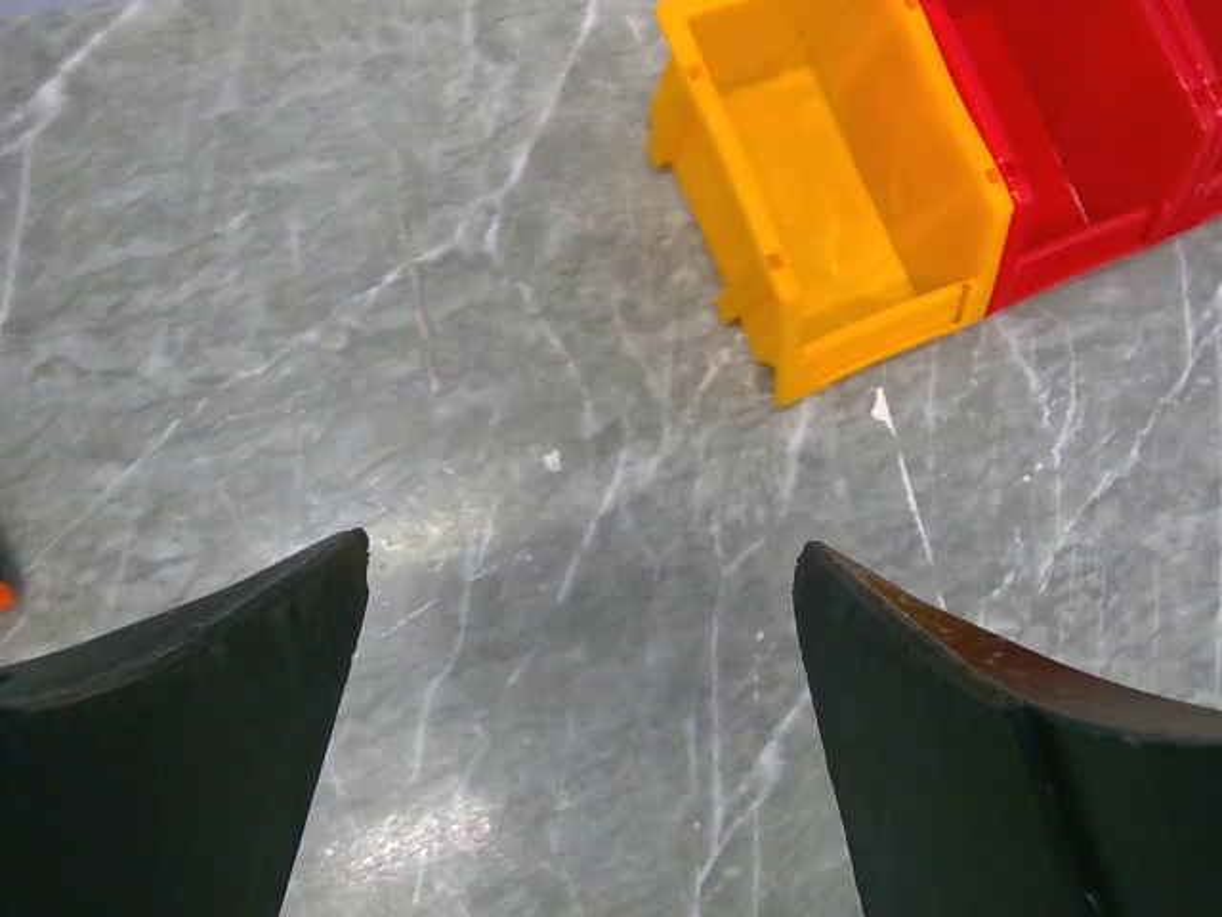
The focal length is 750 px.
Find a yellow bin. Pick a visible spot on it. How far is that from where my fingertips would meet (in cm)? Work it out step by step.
Where the fingertips would meet: at (578, 552), depth: about 14.9 cm
Yellow bin: at (816, 134), depth: about 40.8 cm
Forward = object depth - fingertip depth = 40.8 - 14.9 = 25.9 cm
Right of the fingertips: about 12.0 cm
Down from the fingertips: about -19.8 cm
Straight-line distance = sqrt(forward^2 + right^2 + down^2) = sqrt(25.9^2 + 12.0^2 + (-19.8)^2) = 34.7 cm
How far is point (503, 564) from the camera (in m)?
0.359
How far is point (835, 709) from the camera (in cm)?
12.1
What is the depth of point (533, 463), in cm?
36.7
